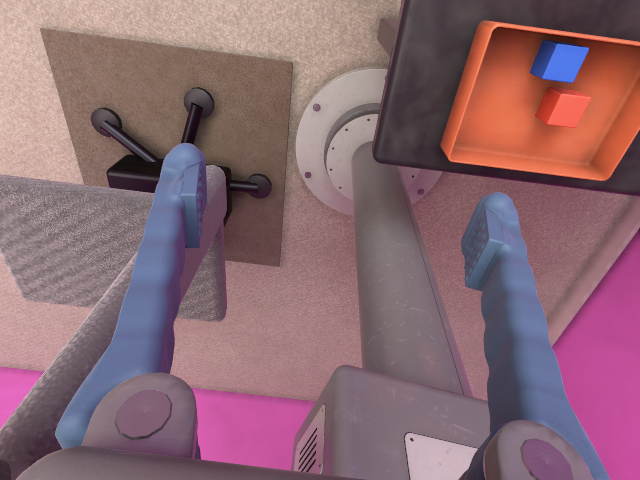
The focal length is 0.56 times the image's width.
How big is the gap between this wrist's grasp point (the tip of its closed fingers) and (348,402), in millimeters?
258

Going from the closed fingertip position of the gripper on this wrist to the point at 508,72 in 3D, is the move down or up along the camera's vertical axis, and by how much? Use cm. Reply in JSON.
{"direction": "up", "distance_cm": 19.2}

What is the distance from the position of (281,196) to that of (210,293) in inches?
22.01

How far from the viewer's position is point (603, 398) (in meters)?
1.446

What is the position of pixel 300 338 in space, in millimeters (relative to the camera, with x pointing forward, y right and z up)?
(1938, -103, -523)

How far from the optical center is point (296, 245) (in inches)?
62.64

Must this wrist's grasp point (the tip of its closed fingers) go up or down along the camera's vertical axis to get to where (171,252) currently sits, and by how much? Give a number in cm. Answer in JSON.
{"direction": "down", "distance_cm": 2.4}

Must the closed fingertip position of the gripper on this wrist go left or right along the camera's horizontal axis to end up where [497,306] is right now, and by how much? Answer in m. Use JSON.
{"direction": "right", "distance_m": 0.050}

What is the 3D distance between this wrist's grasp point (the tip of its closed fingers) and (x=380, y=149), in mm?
384

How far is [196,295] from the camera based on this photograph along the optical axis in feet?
3.321

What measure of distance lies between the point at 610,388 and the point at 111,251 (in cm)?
181.7

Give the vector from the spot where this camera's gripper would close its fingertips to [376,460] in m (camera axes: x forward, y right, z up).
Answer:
(0.147, 0.040, -0.215)

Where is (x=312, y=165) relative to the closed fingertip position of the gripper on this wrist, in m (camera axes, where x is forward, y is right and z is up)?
(1.150, -0.037, 0.250)

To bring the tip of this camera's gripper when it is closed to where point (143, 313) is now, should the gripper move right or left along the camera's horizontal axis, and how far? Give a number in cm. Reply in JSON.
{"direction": "left", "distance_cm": 5.2}

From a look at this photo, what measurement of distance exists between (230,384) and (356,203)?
67.94 inches

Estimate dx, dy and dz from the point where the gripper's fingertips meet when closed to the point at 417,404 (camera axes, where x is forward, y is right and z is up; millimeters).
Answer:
(208, 93, -193)

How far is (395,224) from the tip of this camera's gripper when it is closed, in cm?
60.0

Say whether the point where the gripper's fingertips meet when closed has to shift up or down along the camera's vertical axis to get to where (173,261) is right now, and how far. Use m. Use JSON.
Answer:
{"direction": "down", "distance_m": 0.027}

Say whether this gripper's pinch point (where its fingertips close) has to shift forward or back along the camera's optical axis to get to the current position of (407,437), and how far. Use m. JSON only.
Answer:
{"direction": "forward", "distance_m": 0.173}

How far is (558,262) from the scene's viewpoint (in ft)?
5.169
